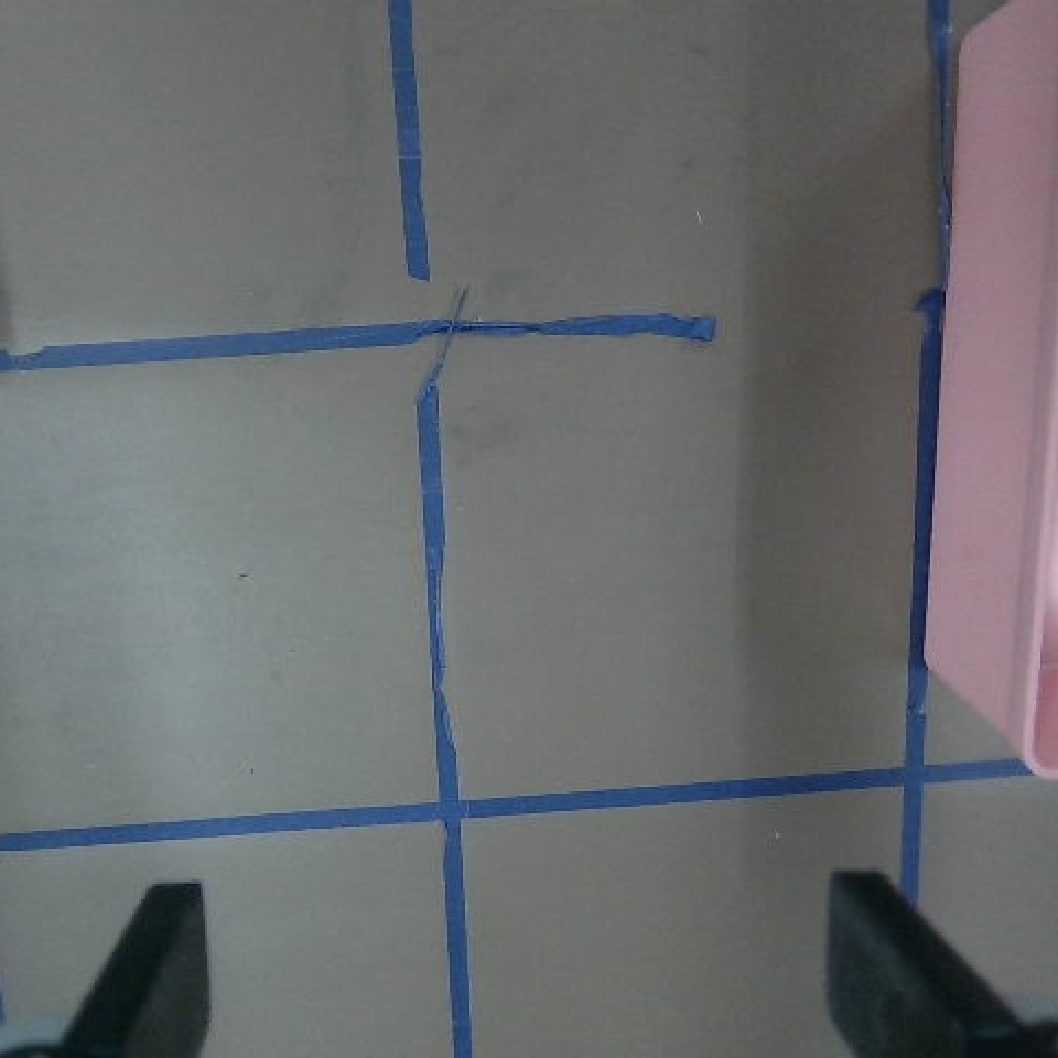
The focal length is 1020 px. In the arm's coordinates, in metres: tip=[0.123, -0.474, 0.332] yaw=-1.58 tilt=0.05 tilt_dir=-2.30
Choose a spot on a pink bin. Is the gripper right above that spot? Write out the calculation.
Pink bin: at (1034, 490)
Going straight down, the gripper lands at: (441, 560)
Gap right in the picture: about 0.228 m
Gap up in the picture: about 0.037 m
Picture right, in the arm's axes = (cos(yaw), sin(yaw)) = (cos(-1.58), sin(-1.58)) = (-0.009, -1.000)
Picture up, in the arm's axes = (-sin(yaw), cos(yaw)) = (1.000, -0.009)
Move = gap right * picture right + gap up * picture up = 0.228 * (-0.009, -1.000) + 0.037 * (1.000, -0.009) = (0.035, -0.228) m
New position = tip + move = (0.123, -0.474) + (0.035, -0.228) = (0.158, -0.702) m
Distance to move = sqrt(0.035^2 + (-0.228)^2) = 0.231 m
Lined up (within 0.02 m)? 0.231 >= 0.02, so no
